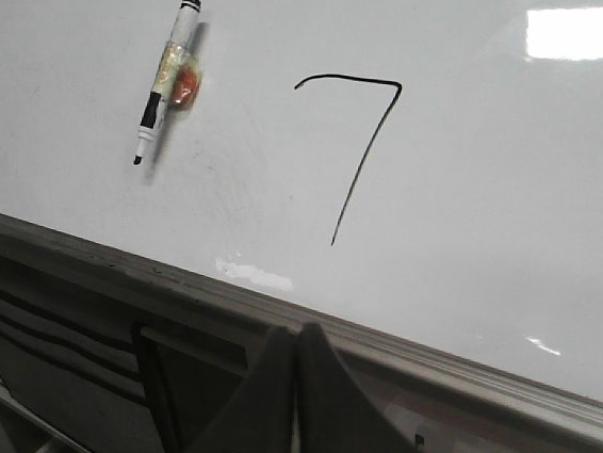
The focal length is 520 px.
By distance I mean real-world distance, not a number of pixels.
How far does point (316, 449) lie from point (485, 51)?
0.961 feet

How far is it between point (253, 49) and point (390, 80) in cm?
11.8

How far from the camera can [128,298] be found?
0.452 metres

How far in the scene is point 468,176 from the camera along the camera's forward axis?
301 mm

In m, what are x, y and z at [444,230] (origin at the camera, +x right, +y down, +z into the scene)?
(0.083, 0.002, 0.302)

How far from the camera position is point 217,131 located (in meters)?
0.397

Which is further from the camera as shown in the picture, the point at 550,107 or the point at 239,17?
the point at 239,17

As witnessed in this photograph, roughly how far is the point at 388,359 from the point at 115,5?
394 mm

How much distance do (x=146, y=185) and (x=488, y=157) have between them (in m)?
0.263

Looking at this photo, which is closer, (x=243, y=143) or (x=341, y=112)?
(x=341, y=112)

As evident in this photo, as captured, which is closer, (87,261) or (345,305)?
(345,305)

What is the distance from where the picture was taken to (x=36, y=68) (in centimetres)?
51.5

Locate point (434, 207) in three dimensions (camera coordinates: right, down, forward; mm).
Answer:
(78, -11, 307)

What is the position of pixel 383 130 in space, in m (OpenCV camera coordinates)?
(0.052, -0.061, 0.331)

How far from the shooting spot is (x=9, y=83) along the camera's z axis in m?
0.534

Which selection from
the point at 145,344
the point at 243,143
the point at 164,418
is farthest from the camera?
the point at 164,418

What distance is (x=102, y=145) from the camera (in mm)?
454

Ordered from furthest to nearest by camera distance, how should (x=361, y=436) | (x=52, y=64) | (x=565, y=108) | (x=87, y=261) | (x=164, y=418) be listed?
(x=164, y=418) → (x=52, y=64) → (x=87, y=261) → (x=565, y=108) → (x=361, y=436)

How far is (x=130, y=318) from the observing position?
1.721 ft

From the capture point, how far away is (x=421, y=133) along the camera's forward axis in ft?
1.046

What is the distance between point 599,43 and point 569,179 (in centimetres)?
7.6

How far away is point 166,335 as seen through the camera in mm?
515

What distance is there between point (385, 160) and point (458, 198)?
52mm
